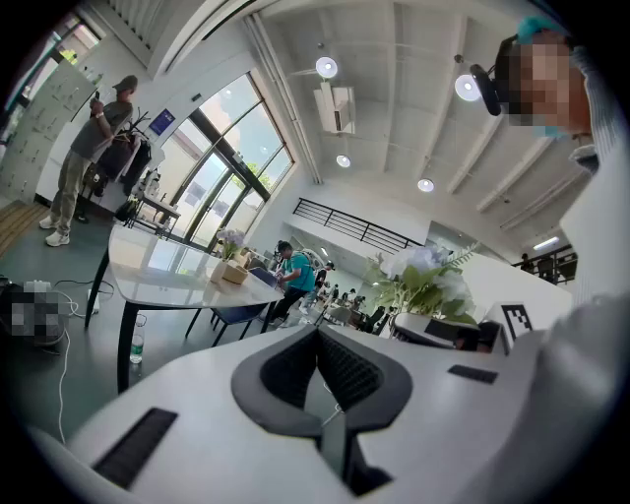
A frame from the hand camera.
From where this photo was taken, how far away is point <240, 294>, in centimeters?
~81.3 centimeters

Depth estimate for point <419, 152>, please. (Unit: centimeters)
~322.3 centimeters

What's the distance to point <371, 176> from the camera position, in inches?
~192.8 inches

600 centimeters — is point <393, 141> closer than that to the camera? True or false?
true

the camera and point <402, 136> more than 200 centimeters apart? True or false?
true

